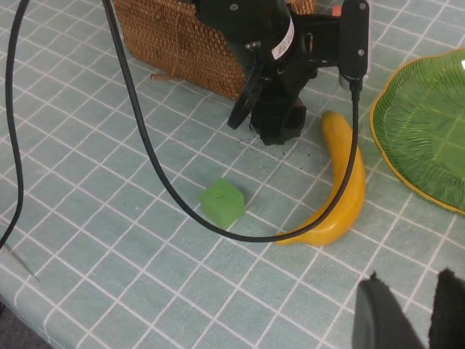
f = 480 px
Would a leftward swipe starting at the banana near x=333, y=228, as seen by the camera, head toward the green block near x=222, y=202?
A) yes
B) no
A) yes
After rotating the image a quarter turn to the left, would the green block near x=222, y=202 sit above or below the banana near x=333, y=228?
A) below
B) above
A) below
To get the plate near x=459, y=114 more centred, should the arm rotate the camera a bit right?
A) no
B) yes
B) yes
